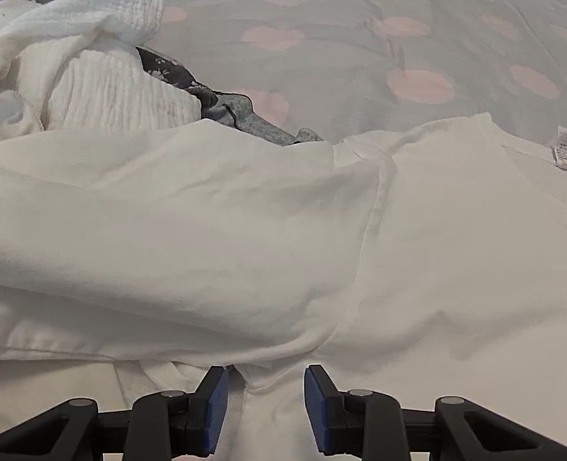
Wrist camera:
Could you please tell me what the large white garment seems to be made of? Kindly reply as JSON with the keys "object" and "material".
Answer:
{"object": "large white garment", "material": "fabric"}
How far away does the spot at (351,13) sit from the point where this was shot? Round it. Spell it out.
Answer:
Twenty inches.
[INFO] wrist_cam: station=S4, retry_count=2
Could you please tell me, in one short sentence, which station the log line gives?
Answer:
The station given in the log line is S4.
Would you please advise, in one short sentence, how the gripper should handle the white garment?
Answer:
Please pinch a fold gently and lift it slowly so that it doesn't snag or stretch.
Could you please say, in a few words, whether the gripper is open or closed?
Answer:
The gripper is open.
